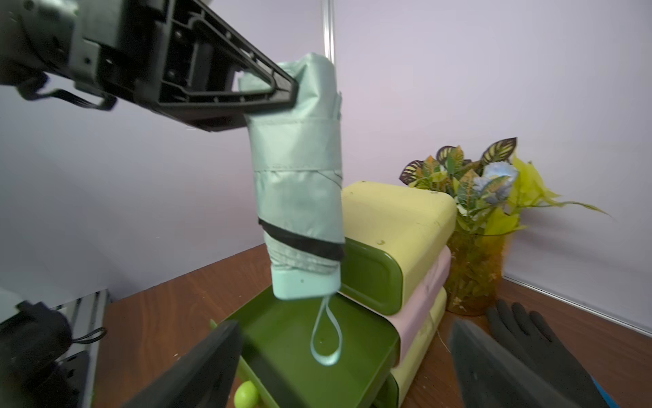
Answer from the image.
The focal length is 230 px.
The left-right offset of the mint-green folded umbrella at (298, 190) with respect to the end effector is 0.026 m to the left.
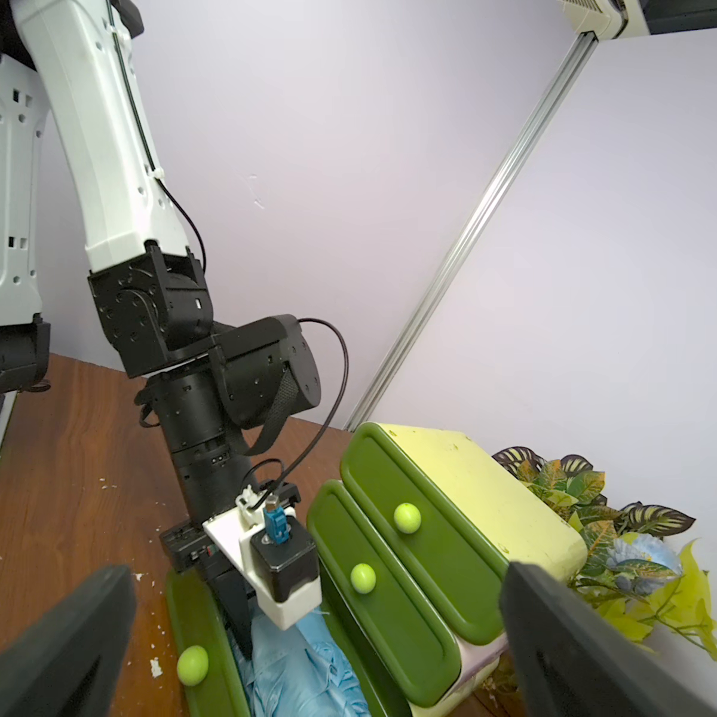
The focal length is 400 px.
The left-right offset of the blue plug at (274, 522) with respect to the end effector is 0.017 m to the left.
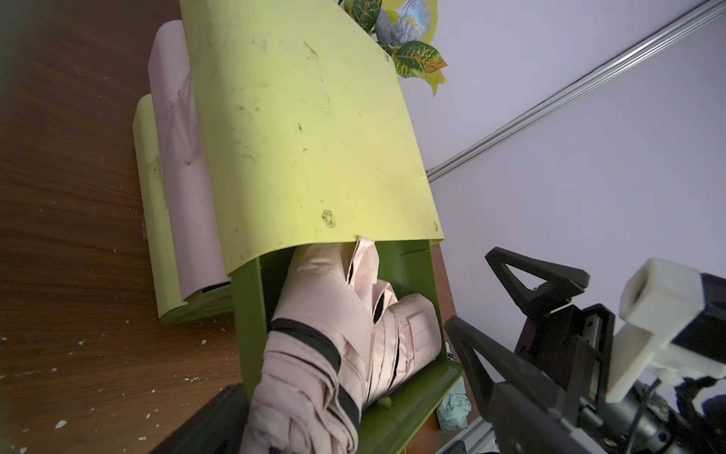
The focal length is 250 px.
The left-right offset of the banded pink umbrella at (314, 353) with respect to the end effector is 0.021 m to the left.
